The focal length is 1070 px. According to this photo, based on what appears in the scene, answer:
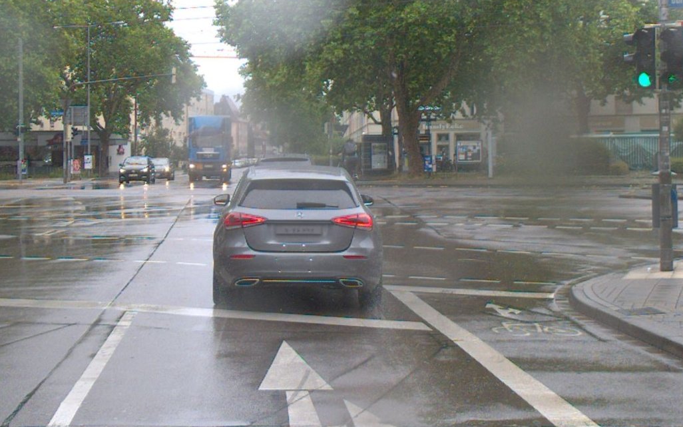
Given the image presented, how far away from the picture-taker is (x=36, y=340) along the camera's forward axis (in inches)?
360

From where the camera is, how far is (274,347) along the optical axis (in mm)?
10392

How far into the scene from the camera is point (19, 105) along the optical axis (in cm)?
7588

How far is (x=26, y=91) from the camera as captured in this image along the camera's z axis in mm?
73721

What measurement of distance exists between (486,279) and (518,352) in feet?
17.9

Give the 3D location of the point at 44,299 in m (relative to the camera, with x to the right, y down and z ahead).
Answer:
(-3.26, 0.90, 11.66)

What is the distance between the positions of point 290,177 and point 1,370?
3664 mm

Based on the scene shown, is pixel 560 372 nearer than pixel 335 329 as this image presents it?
Yes

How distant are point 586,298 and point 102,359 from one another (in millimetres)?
5472

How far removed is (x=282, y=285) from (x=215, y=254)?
71 centimetres

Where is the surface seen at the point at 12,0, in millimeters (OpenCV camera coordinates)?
(-22784, -13982, 72424)

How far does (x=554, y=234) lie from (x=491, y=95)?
46215 mm

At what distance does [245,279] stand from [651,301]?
13.2 ft

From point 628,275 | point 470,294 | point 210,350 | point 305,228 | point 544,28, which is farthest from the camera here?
point 544,28

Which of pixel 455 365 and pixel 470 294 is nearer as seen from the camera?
pixel 455 365

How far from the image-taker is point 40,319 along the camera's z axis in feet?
34.1

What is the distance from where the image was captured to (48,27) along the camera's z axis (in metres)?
77.9

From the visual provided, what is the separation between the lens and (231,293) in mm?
10520

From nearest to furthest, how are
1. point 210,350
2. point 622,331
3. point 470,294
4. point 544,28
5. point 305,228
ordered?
point 210,350 → point 622,331 → point 305,228 → point 470,294 → point 544,28

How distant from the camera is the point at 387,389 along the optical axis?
1034 cm

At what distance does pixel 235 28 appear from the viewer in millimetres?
57589

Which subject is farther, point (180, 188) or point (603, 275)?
point (603, 275)

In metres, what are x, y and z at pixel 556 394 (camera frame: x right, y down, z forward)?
(1.39, 1.12, 7.21)
